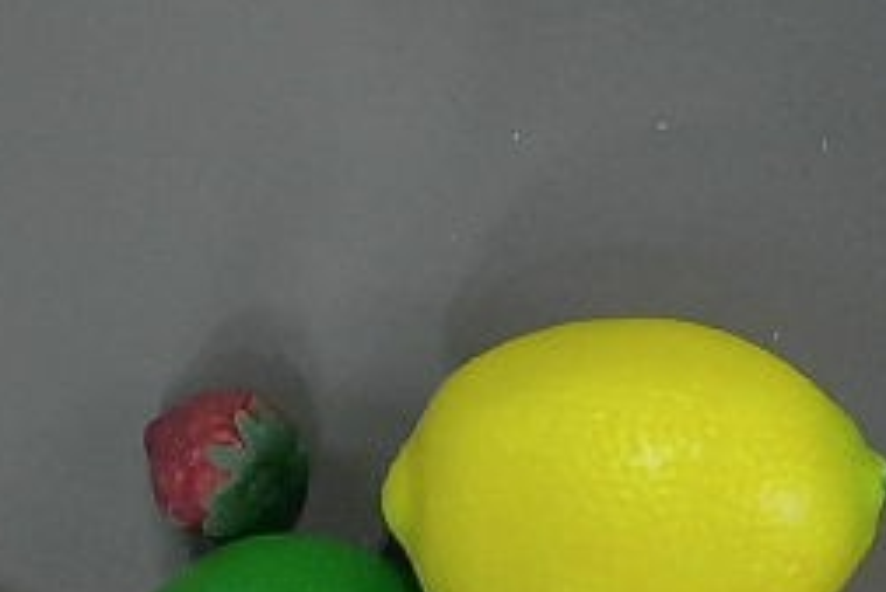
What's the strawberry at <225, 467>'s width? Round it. 3 centimetres.
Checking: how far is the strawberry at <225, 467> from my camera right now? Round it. 33 centimetres.
